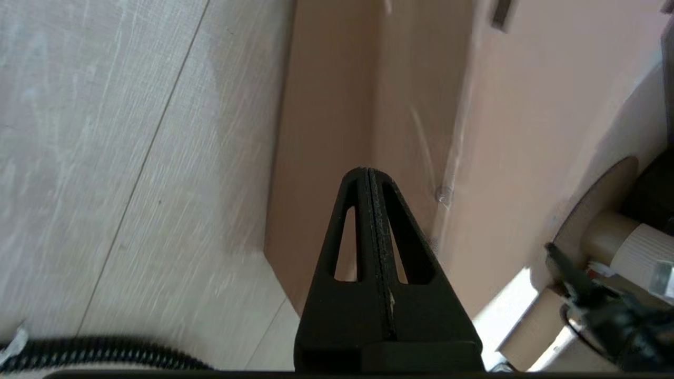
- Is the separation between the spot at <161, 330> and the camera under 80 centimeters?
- yep
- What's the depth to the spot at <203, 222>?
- Somewhere near 29.1 centimeters.
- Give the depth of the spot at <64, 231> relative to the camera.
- It's 23.2 centimeters away.
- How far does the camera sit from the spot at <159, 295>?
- Around 30.6 centimeters.
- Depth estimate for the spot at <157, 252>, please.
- That's 28.2 centimeters.
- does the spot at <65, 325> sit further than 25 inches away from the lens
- nope
